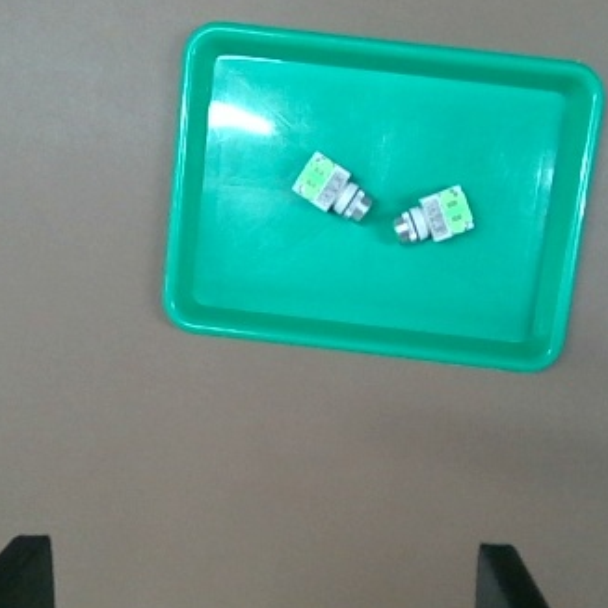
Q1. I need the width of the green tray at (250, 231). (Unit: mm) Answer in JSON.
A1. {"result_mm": 340}

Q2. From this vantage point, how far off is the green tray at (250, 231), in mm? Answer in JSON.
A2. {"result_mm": 620}

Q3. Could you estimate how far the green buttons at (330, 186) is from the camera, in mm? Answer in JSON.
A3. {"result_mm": 585}

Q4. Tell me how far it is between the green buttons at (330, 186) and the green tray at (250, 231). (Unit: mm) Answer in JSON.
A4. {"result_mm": 82}

